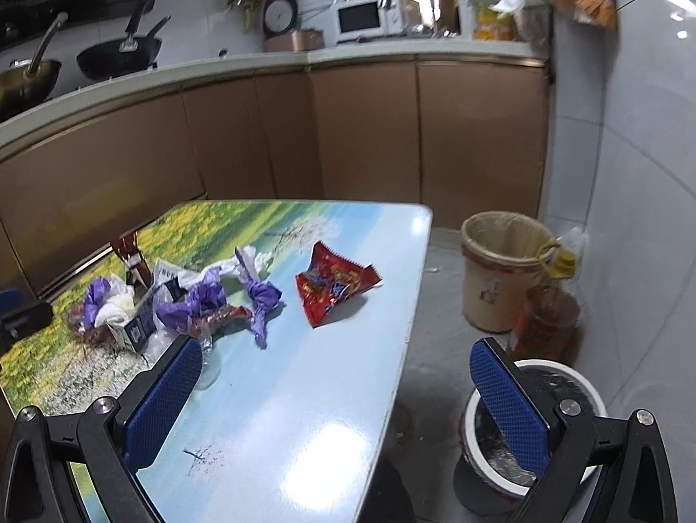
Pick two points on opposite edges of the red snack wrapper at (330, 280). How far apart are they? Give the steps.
Physical size ≈ 6.0 cm
Opposite edges: (312, 253), (344, 300)
Size in the image = √((344 − 312)² + (300 − 253)²) = 57 px
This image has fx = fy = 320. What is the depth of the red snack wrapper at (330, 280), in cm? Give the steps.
Distance = focal length × physical size / size in the image = 320 × 6.0 / 57 = 33.7 cm
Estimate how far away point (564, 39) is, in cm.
52.5
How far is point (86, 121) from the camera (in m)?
0.516
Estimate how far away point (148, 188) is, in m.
0.713
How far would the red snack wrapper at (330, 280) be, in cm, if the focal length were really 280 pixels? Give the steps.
Distance = focal length × physical size / size in the image = 280 × 6.0 / 57 = 29.5 cm
